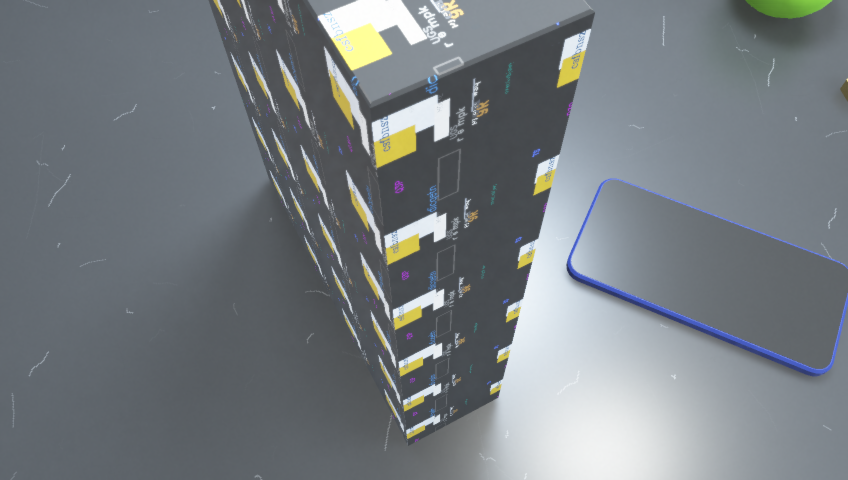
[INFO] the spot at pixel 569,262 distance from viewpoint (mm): 471
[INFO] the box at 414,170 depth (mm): 195
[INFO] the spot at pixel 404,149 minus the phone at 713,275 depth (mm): -280
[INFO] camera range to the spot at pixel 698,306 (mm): 456
